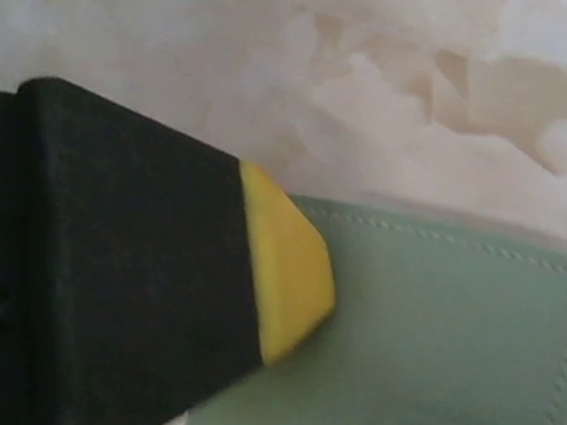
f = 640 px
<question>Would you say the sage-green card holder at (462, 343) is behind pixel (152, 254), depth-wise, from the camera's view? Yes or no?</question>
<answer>yes</answer>
